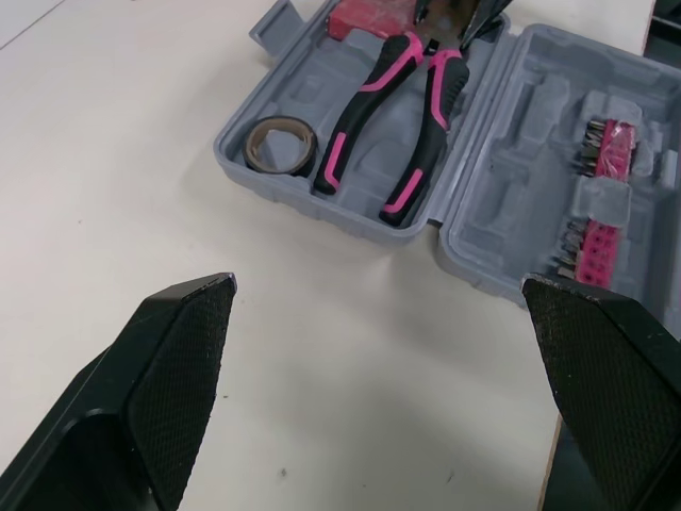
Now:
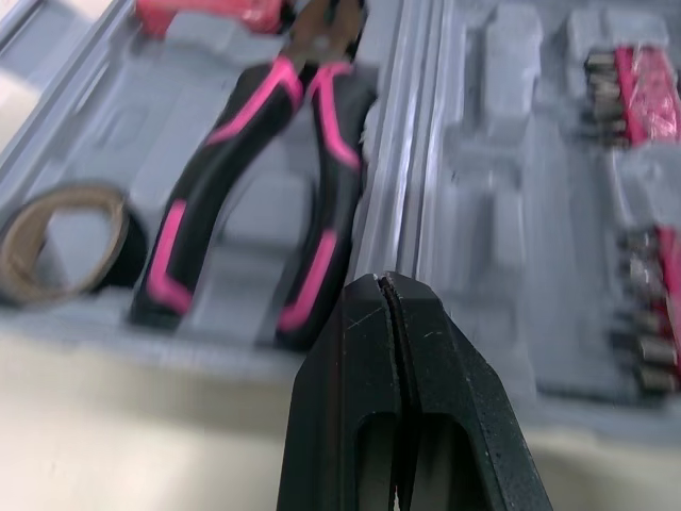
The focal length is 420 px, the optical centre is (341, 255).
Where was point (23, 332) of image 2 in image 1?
[258, 184]
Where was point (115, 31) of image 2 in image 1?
[313, 31]
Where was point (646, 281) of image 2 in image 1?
[573, 243]
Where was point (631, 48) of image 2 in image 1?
[615, 122]
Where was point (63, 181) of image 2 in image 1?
[276, 114]
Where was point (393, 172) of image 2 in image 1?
[459, 155]
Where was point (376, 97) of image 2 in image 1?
[460, 112]
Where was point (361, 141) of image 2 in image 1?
[446, 134]
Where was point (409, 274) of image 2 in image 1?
[456, 205]
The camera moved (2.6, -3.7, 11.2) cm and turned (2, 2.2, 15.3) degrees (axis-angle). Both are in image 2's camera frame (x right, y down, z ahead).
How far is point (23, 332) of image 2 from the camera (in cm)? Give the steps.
In image 1: (258, 184)
Lens distortion: small
With the camera's turn undone = (258, 184) rotated by (-2, -2.2, -15.3) degrees = (228, 225)
Disparity in x = 228 - 23 = 205 px
Pixels from centre = 228 - 341 = -113 px
Depth = (focal length * move right - pixels from centre * move ahead) / disparity = (420 * 2.6 - (-113) * 11.2) / 205 = (1092 - (-1265.6)) / 205 = 2357.6 / 205 = 11.5 cm
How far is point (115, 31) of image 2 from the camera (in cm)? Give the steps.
In image 1: (313, 31)
Lens distortion: small
With the camera's turn undone = (313, 31) rotated by (-2, -2.2, -15.3) degrees = (242, 65)
Disparity in x = 242 - 115 = 127 px
Pixels from centre = 242 - 341 = -99 px
Depth = (focal length * move right - pixels from centre * move ahead) / disparity = (420 * 2.6 - (-99) * 11.2) / 127 = (1092 - (-1108.8)) / 127 = 2200.8 / 127 = 17.3 cm
